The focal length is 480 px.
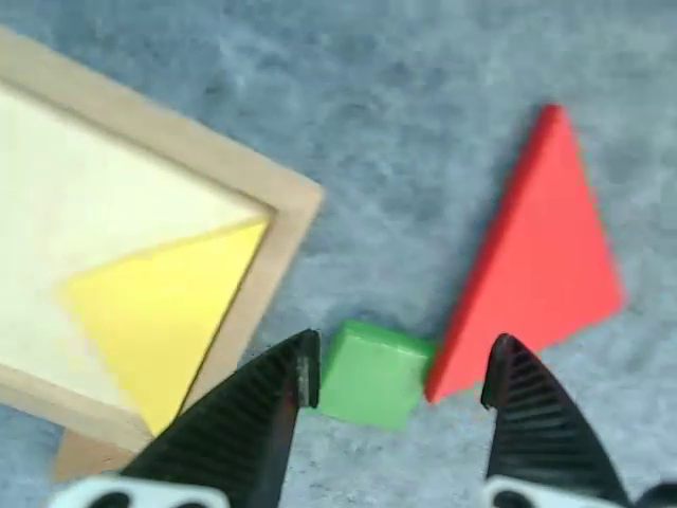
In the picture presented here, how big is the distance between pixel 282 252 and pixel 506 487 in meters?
0.090

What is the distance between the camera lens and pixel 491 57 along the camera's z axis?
127 millimetres

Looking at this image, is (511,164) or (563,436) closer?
(563,436)

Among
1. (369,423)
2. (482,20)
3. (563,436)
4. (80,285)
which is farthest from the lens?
(369,423)

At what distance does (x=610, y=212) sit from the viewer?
144mm

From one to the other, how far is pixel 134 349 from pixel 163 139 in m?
0.070

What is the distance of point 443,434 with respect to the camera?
18.0 cm

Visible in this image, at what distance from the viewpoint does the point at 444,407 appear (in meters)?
0.175

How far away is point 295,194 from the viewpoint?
0.135 metres

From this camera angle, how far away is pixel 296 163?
5.50 inches

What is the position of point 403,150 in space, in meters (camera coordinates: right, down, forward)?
(0.015, -0.030, 0.137)

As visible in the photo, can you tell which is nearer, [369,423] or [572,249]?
[572,249]

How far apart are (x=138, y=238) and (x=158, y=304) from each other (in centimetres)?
2.1

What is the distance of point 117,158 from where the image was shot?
0.138 meters

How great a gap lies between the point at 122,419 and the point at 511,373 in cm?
14.2

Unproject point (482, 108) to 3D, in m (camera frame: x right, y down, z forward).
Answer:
(0.037, -0.040, 0.132)

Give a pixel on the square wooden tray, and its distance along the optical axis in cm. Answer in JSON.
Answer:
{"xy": [169, 126], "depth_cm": 13.0}

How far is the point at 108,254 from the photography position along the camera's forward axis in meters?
0.150
